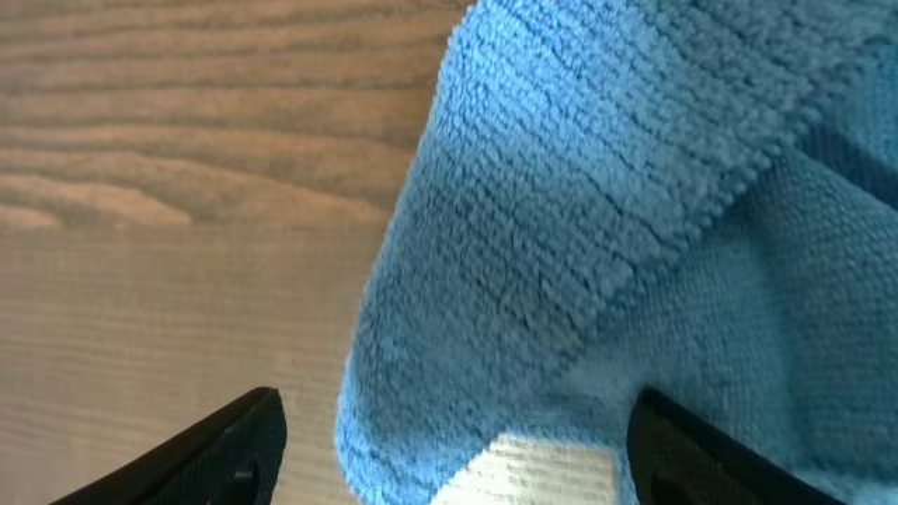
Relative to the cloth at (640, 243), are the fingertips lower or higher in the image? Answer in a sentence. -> In the image, the fingertips appear lower than the cloth at (640, 243).
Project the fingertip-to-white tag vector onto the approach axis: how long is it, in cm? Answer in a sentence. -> To be level with the white tag, the gripper must still advance 1.4 centimetres.
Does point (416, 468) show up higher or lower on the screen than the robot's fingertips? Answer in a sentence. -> Point (416, 468) is lower in the photo.
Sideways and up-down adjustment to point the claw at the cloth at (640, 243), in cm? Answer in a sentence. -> The end effector points straight at the cloth after shifting 3.4 centimetres to the right and 3.8 centimetres up.
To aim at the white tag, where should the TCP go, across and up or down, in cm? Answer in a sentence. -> Getting the TCP in line with the white tag takes 2.1 centimetres to the right and 3.6 centimetres down.
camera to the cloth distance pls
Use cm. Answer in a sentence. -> Seen from the camera, the cloth lies at a depth of 8.0 centimetres.
